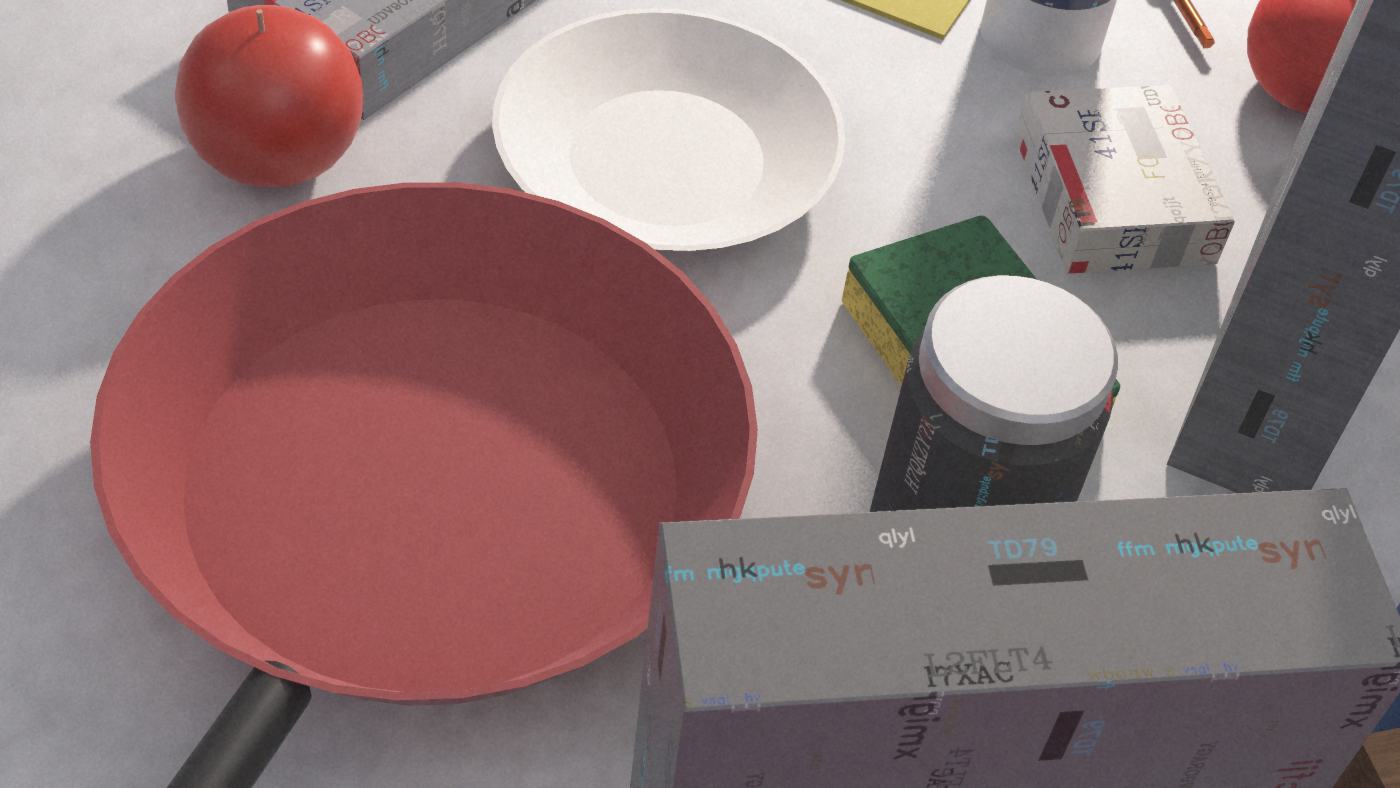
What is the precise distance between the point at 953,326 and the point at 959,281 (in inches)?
6.47

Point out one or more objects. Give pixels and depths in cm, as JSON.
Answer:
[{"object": "box", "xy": [1122, 179], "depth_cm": 82.9}, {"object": "pan", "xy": [413, 449], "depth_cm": 73.5}]

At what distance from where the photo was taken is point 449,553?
2.315 ft

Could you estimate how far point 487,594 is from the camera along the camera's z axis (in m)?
0.695

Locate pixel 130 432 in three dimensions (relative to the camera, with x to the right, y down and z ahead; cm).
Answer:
(-20.8, 1.4, 69.4)

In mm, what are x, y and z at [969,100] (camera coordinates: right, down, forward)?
(127, -138, 896)

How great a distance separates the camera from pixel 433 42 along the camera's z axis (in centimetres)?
86.4

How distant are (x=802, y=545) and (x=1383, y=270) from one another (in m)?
0.254

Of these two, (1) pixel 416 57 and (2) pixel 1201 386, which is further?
(1) pixel 416 57

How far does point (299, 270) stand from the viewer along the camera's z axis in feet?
2.496

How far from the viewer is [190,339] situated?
2.398 feet

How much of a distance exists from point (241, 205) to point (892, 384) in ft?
0.945

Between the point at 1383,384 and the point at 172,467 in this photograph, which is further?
the point at 1383,384

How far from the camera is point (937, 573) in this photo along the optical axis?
0.526m

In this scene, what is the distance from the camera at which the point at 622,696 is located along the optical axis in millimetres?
678

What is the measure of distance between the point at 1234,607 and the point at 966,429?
118 mm

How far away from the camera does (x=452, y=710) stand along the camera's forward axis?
669mm

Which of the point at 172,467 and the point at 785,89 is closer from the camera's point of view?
the point at 172,467
